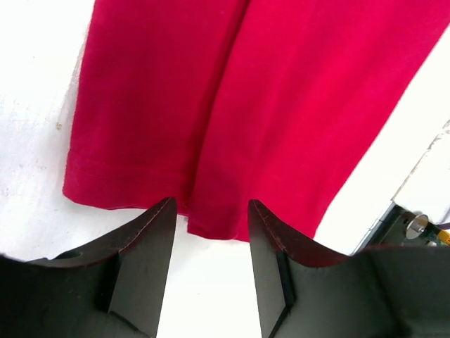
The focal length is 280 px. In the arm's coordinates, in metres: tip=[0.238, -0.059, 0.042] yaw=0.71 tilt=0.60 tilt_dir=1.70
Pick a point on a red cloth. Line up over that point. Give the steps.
Red cloth: at (216, 105)
Where the gripper would land: (201, 190)
Gap right in the picture ≈ 0.008 m
Gap up in the picture ≈ 0.050 m
Picture right, in the arm's axes = (cos(yaw), sin(yaw)) = (cos(0.71), sin(0.71)) = (0.758, 0.652)
Picture up, in the arm's axes = (-sin(yaw), cos(yaw)) = (-0.652, 0.758)
Move = gap right × picture right + gap up × picture up = 0.008 × (0.758, 0.652) + 0.050 × (-0.652, 0.758) = (-0.027, 0.043) m
New position = tip + move = (0.238, -0.059) + (-0.027, 0.043) = (0.211, -0.016) m
Length of the move = √((-0.027)² + 0.043²) = 0.051 m
Lined up to begin with (within 0.02 m)? 0.051 ≥ 0.02, so no
